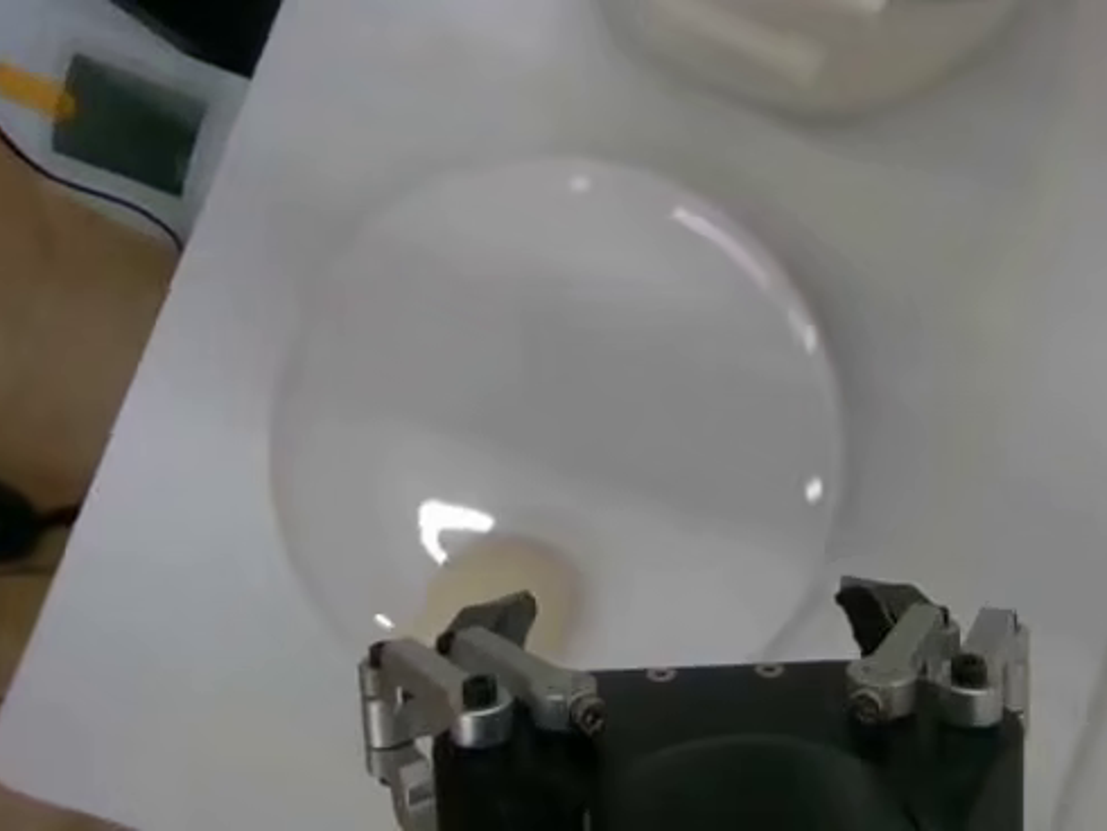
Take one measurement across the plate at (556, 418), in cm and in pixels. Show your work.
Real size ≈ 31.4 cm
Edge pixels: (281, 394), (838, 427)
Apparent size = √((838 − 281)² + (427 − 394)²) = 558 px
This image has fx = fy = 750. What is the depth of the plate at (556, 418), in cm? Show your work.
Depth = focal length × real size ÷ apparent size = 750 × 31.4 ÷ 558 = 42.2 cm
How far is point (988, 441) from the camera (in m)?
0.45
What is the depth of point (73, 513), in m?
1.10
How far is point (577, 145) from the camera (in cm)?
43.0
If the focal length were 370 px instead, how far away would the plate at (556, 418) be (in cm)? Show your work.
Depth = focal length × real size ÷ apparent size = 370 × 31.4 ÷ 558 = 20.8 cm
